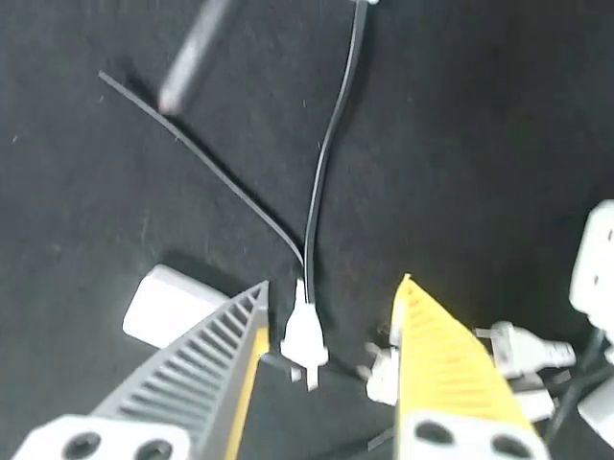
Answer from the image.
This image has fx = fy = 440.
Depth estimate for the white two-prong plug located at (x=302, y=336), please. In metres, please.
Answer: ~0.207 m
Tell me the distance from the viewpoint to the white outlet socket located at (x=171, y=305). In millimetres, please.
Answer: ~196 mm
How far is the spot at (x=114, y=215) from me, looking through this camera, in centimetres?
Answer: ~20.3 cm
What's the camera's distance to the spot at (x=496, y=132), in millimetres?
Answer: ~186 mm
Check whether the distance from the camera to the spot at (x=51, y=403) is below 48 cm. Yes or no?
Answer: yes
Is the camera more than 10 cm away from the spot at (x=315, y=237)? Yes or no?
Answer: yes
